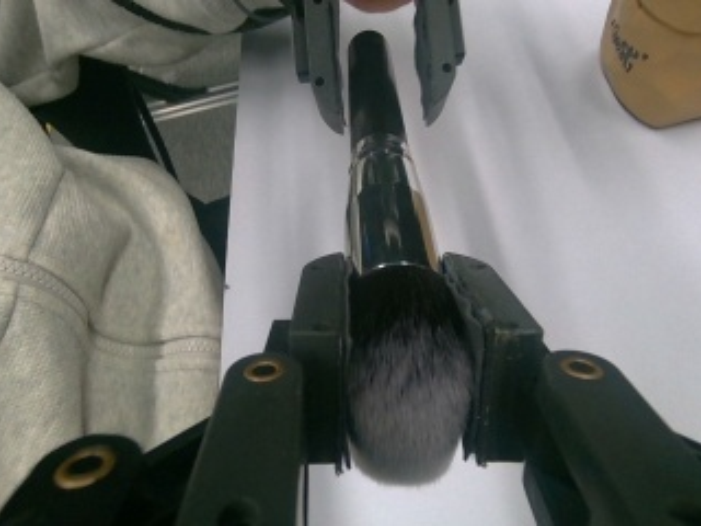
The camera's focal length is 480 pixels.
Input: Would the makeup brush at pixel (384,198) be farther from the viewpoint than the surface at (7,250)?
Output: No
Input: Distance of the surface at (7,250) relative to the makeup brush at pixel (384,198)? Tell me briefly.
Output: Straight line: 217 mm.
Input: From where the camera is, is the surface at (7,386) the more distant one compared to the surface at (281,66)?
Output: No
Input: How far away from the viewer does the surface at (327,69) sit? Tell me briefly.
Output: The depth is 154 mm.
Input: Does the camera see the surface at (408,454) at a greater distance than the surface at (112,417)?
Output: No
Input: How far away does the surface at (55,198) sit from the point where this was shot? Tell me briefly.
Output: I'd estimate 265 mm.
